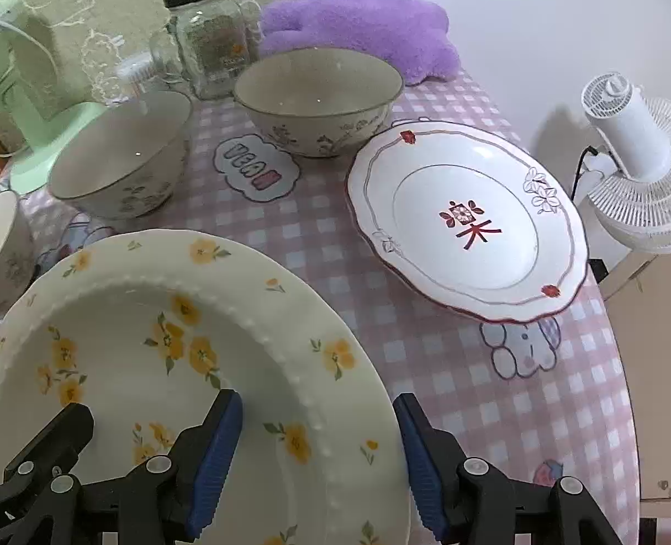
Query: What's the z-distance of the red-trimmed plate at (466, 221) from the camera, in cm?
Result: Looks like 23.5 cm.
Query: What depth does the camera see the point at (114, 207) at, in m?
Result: About 0.195 m.
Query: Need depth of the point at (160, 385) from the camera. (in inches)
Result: 4.8 in from the camera.
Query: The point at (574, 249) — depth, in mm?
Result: Maybe 196 mm.
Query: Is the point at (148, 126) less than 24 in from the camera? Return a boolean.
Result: True
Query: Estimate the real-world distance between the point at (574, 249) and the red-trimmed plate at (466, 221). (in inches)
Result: That's roughly 3.3 in.
